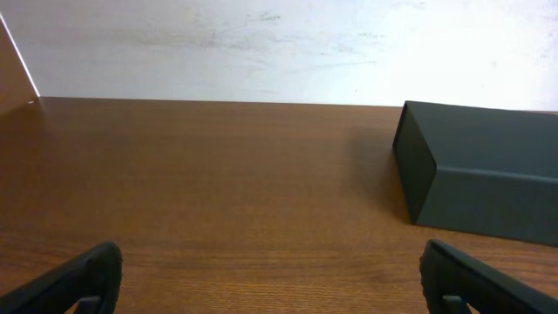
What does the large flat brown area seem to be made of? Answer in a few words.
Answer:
Wood, or a wood-look finish
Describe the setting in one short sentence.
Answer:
A mostly bare brown surface with a dark box-shaped object on it, in front of a pale, scuffed wall.
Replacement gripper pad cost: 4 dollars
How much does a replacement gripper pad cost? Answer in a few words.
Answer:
4 dollars
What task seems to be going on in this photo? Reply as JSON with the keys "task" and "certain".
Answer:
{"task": "unclear; the gripper is open and not holding anything", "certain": false}
Give me the range from the camera to the spot at (287, 159). (Unit: inches)
Answer:
about 17.2 inches
Estimate how far from the lens the pale wall at (261, 43) is. (Unit: inches)
Answer:
about 21.9 inches
Which one is closer up, the spot at (319, 21) or the spot at (210, 240)?
Answer:
the spot at (210, 240)
